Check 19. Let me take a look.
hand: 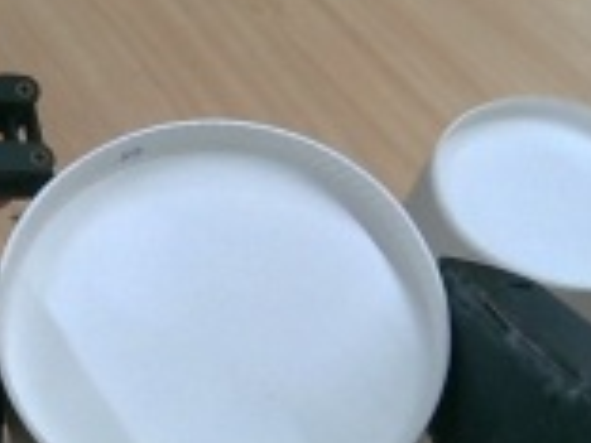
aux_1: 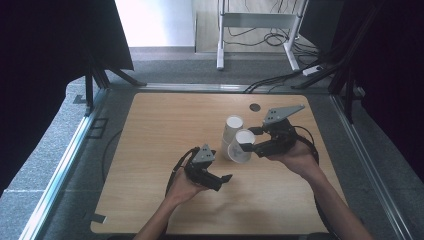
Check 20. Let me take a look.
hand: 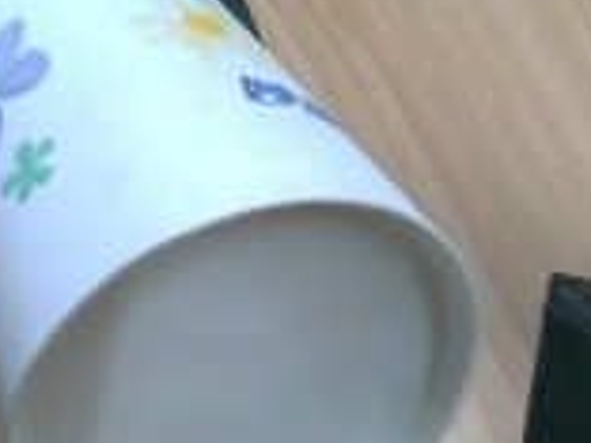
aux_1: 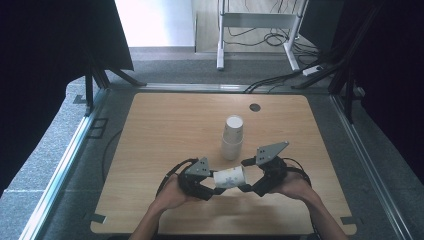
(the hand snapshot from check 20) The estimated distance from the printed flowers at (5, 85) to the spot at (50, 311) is 4 centimetres.
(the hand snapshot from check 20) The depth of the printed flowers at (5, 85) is 11 centimetres.
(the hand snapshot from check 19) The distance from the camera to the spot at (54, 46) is 46 centimetres.
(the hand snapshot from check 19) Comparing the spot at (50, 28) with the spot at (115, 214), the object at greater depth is the spot at (50, 28).
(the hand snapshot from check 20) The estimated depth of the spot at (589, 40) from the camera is 32 centimetres.
